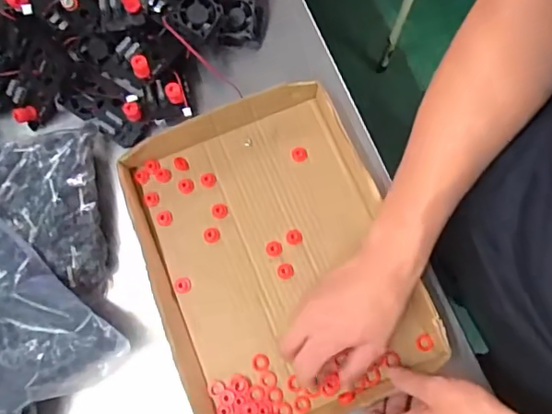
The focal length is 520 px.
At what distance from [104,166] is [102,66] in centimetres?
10.9

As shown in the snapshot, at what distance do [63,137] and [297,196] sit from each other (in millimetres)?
252

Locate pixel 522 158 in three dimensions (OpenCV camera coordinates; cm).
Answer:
(18.1, -3.6, 38.1)

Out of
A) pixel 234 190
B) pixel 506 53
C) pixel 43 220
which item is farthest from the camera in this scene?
pixel 234 190

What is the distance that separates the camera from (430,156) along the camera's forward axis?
1.323 feet

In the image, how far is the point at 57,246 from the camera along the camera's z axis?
495 millimetres

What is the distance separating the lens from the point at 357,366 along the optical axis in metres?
0.455

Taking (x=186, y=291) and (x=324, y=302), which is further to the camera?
(x=186, y=291)

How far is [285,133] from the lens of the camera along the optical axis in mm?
582

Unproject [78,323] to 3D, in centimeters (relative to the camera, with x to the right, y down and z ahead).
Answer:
(-17.1, 10.1, 44.9)

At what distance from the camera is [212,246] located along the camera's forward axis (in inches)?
21.25

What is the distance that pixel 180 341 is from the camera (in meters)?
0.508

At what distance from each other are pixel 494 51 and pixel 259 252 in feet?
0.952

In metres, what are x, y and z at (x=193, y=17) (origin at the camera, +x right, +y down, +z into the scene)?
(-0.087, -0.199, 0.551)

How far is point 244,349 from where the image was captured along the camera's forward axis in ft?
1.668

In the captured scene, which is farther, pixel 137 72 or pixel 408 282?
pixel 137 72

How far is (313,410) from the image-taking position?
1.607 feet

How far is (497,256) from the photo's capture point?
1.337 ft

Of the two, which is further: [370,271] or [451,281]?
[451,281]

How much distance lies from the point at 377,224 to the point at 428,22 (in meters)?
1.285

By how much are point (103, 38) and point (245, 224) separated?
247 millimetres

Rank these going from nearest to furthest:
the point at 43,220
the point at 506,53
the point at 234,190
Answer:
1. the point at 506,53
2. the point at 43,220
3. the point at 234,190

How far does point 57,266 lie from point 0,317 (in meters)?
0.068
